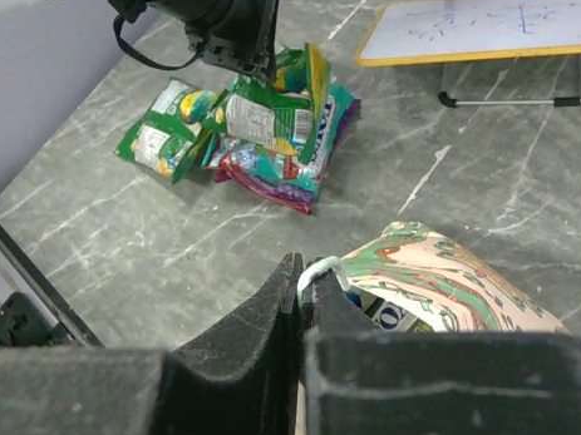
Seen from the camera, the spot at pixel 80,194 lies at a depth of seventy centimetres.
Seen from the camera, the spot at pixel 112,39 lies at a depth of seventy-seven centimetres.
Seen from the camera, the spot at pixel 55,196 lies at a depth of seventy-two centimetres.
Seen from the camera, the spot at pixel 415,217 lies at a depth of fifty-three centimetres.
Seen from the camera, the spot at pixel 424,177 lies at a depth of fifty-four centimetres.
